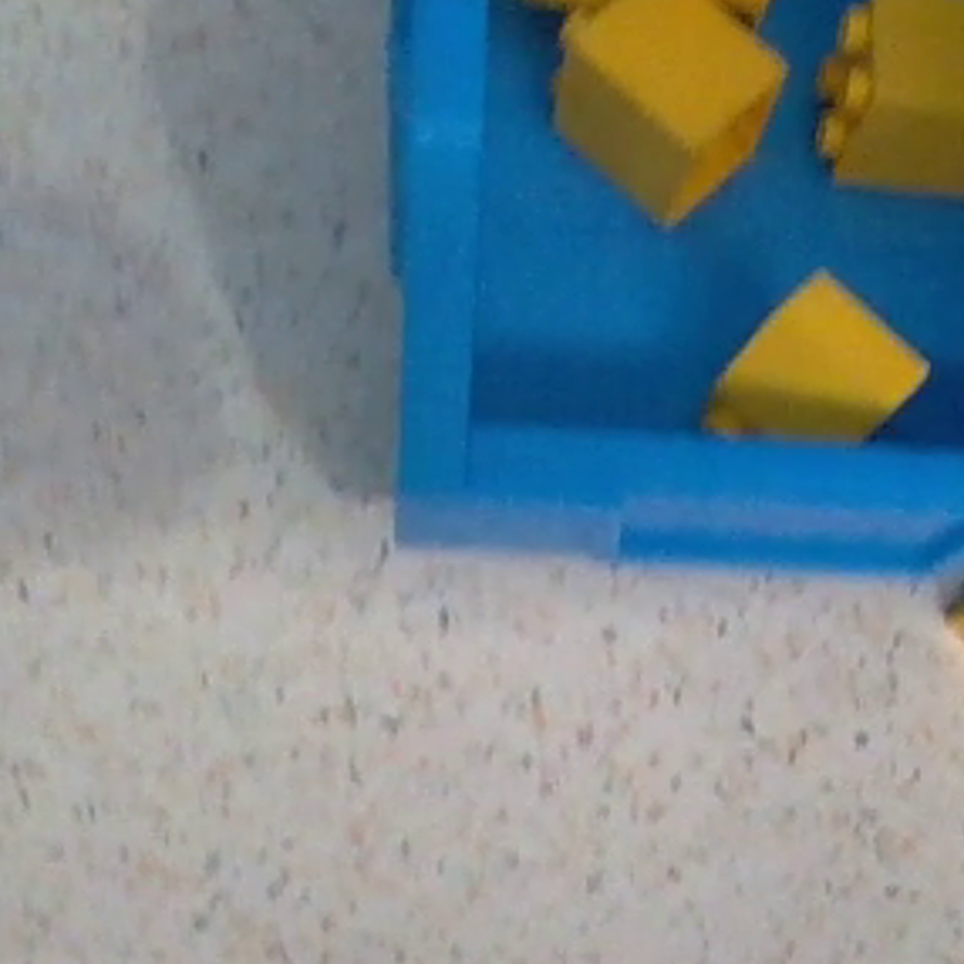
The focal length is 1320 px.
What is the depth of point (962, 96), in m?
0.290
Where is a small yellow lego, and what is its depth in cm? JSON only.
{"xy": [665, 85], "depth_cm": 28.4}
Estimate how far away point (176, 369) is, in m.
0.295
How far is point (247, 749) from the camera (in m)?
0.276
